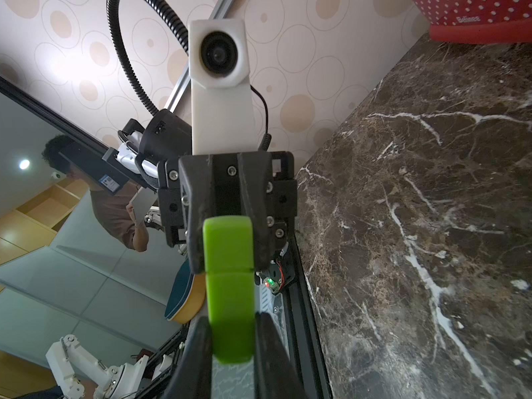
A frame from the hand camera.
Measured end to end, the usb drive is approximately 0.06 meters.
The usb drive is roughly 0.02 meters across.
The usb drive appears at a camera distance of 0.09 meters.
